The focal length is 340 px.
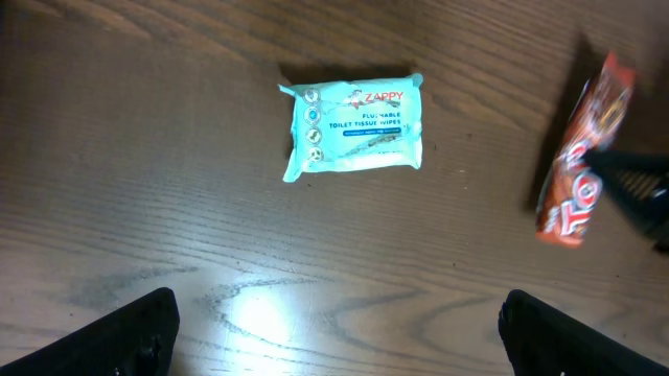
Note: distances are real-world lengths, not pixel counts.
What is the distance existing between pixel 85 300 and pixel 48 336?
4.3 cm

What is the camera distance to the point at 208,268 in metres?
0.30

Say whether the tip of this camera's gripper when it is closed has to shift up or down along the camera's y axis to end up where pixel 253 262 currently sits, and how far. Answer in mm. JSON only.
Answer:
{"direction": "down", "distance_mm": 34}

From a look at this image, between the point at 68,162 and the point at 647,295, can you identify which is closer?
the point at 68,162

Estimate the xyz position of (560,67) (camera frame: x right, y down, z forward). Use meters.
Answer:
(0.227, -0.123, 0.341)

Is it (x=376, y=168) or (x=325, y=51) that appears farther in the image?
(x=376, y=168)

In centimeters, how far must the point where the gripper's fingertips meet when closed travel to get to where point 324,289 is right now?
24.1

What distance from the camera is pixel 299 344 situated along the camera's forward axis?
0.33m

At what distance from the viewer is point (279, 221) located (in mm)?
307

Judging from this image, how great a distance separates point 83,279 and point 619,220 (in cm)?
55.3

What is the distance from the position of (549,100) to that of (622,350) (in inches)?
13.73

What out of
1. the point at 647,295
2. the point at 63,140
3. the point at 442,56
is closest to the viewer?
the point at 63,140

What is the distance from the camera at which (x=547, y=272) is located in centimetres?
38.2

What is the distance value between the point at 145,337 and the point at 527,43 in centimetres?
38.3

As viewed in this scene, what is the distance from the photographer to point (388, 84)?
0.28 meters

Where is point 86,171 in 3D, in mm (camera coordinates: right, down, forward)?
(-199, -13, 266)

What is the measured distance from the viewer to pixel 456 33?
312 millimetres

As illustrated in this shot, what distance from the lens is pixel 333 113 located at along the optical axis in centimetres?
26.8

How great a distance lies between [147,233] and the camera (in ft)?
0.93

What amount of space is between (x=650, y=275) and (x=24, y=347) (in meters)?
0.66

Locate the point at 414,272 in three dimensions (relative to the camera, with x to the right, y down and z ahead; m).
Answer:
(0.079, 0.085, 0.345)

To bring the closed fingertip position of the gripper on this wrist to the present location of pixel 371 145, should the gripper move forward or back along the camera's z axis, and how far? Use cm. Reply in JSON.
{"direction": "forward", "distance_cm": 18.5}

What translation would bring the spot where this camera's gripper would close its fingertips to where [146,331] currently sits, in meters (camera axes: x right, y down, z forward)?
(-0.047, 0.003, -0.010)

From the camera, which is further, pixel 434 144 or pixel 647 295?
pixel 647 295

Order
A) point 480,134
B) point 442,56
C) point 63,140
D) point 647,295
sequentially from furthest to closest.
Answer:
point 647,295 → point 480,134 → point 442,56 → point 63,140

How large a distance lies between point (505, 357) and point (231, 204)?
1.159 ft

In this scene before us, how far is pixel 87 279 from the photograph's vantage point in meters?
0.28
